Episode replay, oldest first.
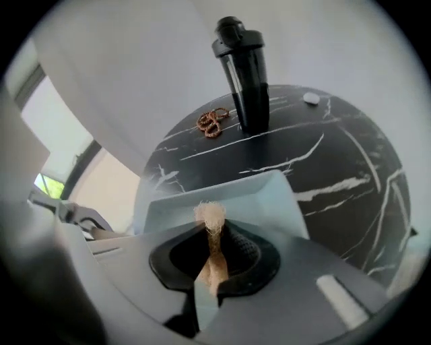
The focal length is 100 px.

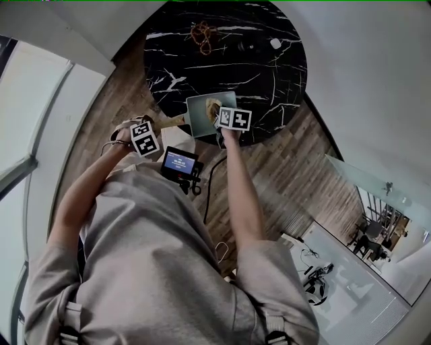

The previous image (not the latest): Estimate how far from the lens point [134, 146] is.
Roughly 49.2 centimetres.
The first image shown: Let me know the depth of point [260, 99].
Point [260, 99] sits about 16.3 centimetres away.
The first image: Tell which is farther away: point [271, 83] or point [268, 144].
My answer is point [271, 83].
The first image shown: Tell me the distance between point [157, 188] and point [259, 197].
Just about 21.5 centimetres.
